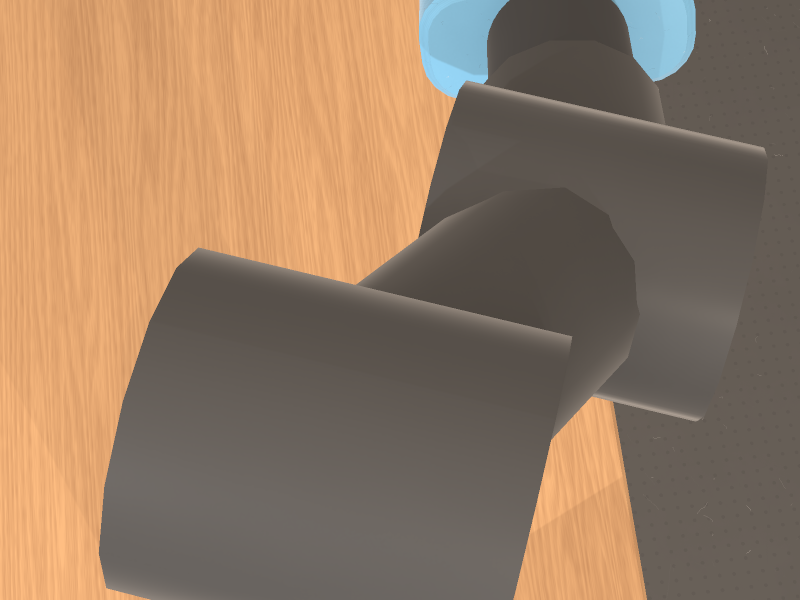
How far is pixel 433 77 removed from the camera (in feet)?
1.959

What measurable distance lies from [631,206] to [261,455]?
0.152 meters

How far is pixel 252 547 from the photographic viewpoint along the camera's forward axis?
1.149 ft

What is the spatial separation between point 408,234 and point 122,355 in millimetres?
158

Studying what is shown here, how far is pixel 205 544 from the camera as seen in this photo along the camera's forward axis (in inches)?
13.87

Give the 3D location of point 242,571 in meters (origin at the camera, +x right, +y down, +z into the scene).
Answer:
(-0.034, 0.059, 0.354)

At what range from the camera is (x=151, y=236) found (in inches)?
33.17

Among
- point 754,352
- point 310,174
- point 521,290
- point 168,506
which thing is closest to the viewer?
point 168,506

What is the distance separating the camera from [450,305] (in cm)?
39.3

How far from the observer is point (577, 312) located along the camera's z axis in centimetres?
42.0

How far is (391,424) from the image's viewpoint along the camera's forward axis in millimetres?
347

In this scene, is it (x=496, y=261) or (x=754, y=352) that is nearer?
(x=496, y=261)

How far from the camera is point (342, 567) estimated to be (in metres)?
0.348

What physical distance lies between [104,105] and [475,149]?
1.495ft

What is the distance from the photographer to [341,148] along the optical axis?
86.2 centimetres

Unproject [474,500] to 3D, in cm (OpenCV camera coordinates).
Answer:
(1.6, 4.2, 34.2)

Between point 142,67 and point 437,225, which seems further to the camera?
point 142,67

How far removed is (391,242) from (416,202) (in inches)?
1.03

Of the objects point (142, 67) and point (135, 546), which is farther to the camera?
point (142, 67)

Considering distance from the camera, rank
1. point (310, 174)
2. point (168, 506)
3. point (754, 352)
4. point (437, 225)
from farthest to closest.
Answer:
point (754, 352) → point (310, 174) → point (437, 225) → point (168, 506)

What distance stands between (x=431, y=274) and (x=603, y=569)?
40.8cm

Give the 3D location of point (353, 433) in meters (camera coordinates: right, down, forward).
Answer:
(-0.010, 0.028, 0.346)

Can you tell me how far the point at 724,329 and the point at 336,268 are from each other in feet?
1.341
